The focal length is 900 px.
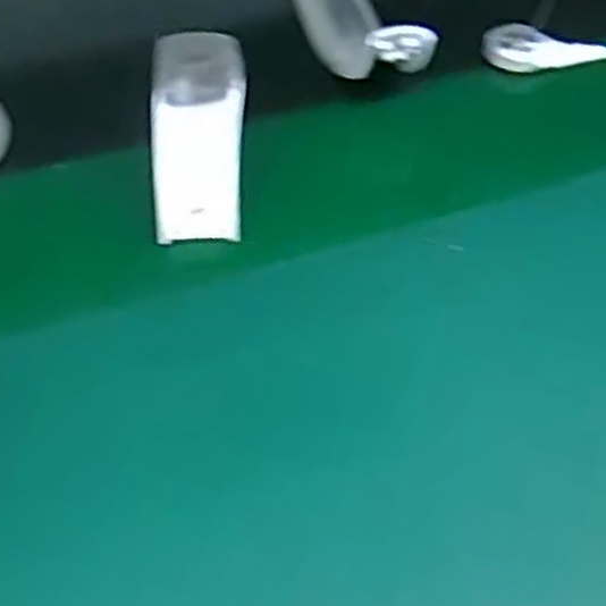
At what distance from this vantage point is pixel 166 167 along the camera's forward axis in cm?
52.4

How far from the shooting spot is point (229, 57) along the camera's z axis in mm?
604

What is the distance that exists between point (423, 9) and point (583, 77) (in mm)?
828

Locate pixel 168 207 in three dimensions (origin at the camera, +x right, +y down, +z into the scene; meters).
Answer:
(-0.077, -0.056, 0.525)

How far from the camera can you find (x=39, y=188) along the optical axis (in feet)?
1.850

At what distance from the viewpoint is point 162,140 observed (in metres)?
0.524

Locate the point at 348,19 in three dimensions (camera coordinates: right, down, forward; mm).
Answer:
(34, -210, 660)

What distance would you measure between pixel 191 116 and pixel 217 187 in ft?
0.151

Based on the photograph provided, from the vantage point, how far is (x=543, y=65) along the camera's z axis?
650 mm

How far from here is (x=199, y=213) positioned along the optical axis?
530mm

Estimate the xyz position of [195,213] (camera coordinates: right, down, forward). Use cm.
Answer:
(-6.2, -5.2, 53.1)

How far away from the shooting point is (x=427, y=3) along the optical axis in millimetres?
1421

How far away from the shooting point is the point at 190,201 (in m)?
0.529

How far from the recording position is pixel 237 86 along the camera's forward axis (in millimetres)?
562

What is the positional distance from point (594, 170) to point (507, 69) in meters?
0.099
